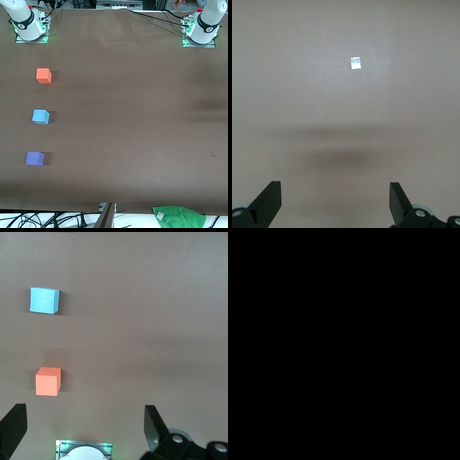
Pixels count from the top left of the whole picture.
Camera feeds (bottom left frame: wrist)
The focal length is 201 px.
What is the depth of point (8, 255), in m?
0.533
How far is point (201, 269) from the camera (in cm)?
55.1
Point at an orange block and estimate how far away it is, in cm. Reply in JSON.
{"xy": [48, 381], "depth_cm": 56.9}
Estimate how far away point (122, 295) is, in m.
0.566
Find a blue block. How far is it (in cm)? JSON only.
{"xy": [44, 301], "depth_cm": 50.9}
